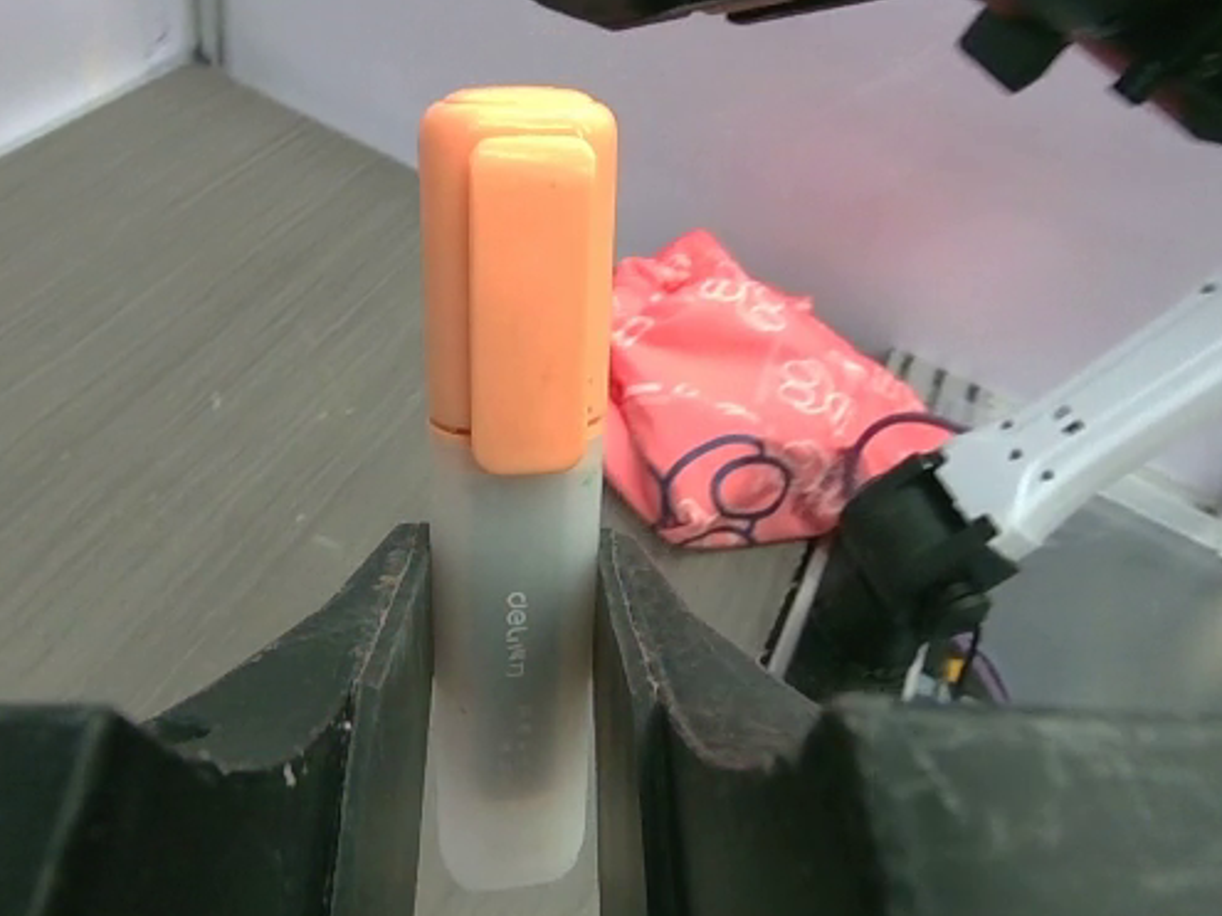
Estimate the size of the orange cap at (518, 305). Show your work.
Physical span ~ 4.6 cm
Edge pixels: (518, 87), (518, 472)
Apparent span = 472 - 87 = 385 px
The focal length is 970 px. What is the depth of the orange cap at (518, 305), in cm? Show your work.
Distance = focal length * physical span / apparent span = 970 * 4.6 / 385 = 11.6 cm
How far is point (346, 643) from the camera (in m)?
0.096
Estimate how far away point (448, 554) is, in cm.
13.2
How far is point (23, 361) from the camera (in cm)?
65.0
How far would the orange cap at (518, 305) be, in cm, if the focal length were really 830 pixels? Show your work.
Distance = focal length * physical span / apparent span = 830 * 4.6 / 385 = 9.9 cm
